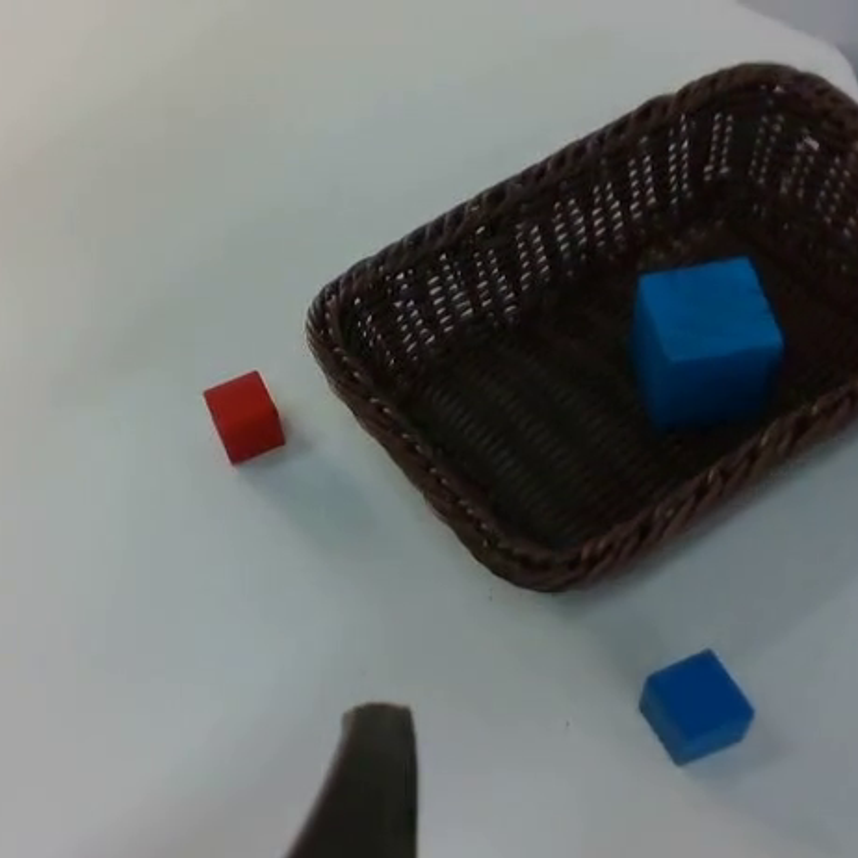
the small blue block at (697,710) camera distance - 433 mm
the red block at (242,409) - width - 28 mm
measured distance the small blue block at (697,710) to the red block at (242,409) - 244 mm
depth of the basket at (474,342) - 568 mm
